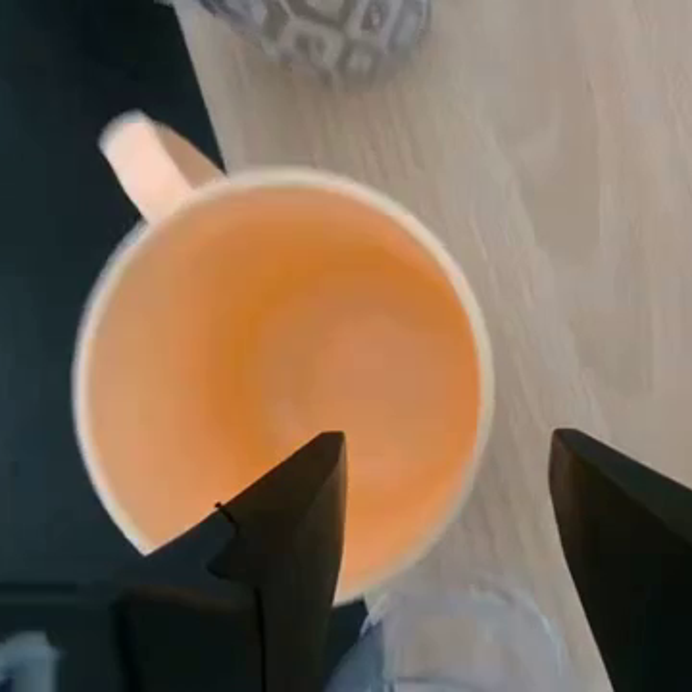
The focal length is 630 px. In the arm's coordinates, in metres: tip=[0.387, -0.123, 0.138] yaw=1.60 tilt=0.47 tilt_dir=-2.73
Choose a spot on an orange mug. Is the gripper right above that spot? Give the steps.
Orange mug: pixel (281, 377)
Spot straight below the gripper: (478, 432)
Error right in the image ~ -0.056 m
Error up in the image ~ 0.016 m
Image right, in the arm's axes = (cos(yaw), sin(yaw)) = (cos(1.60), sin(1.60)) = (-0.029, 1.000)
Image up, in the arm's axes = (-sin(yaw), cos(yaw)) = (-1.000, -0.029)
Move = error right * image right + error up * image up = -0.056 * (-0.029, 1.000) + 0.016 * (-1.000, -0.029) = (-0.014, -0.056) m
Target = tip + move = (0.387, -0.123) + (-0.014, -0.056) = (0.373, -0.179) m
Length of the move = sqrt((-0.014)**2 + (-0.056)**2) = 0.058 m
Lined up (within 0.02 m)? 0.058 >= 0.02, so no
